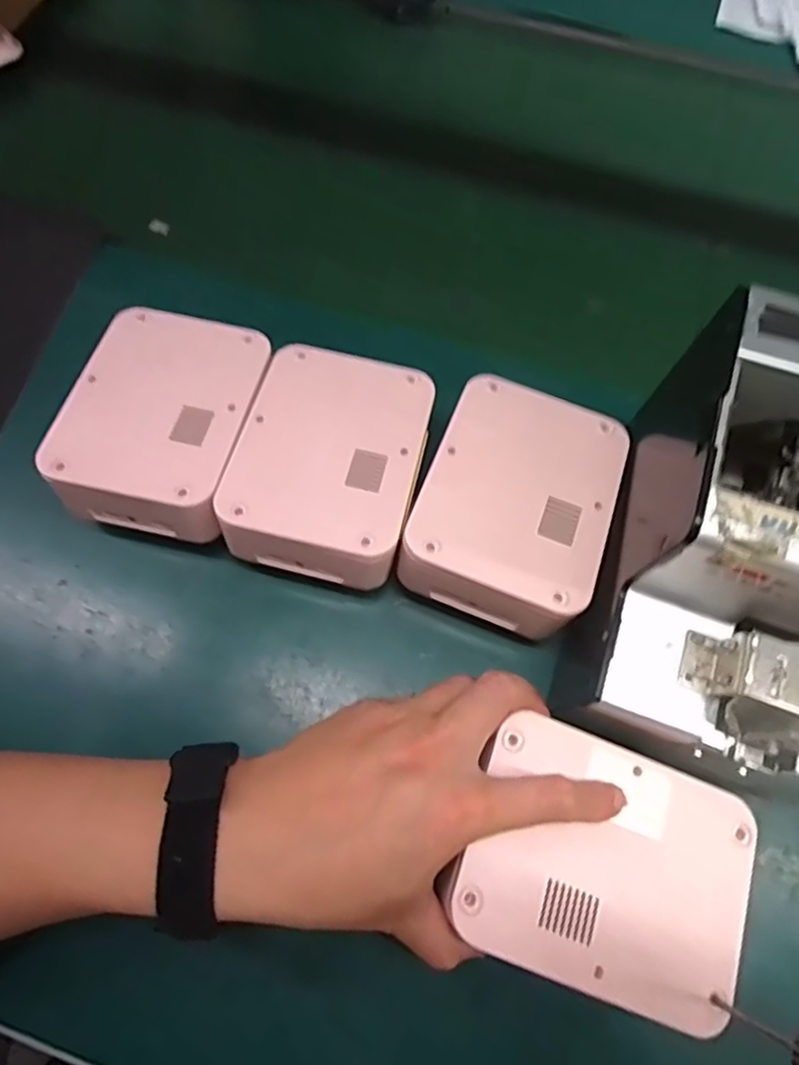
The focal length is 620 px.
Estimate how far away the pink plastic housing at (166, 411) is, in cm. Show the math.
Edge pixels: (180, 314), (119, 527)
Real size ≈ 13.2 cm
Size in pixels = √((180 − 119)² + (527 − 314)²) = 222 px
Depth = focal length × real size ÷ size in pixels = 620 × 13.2 ÷ 222 = 36.9 cm
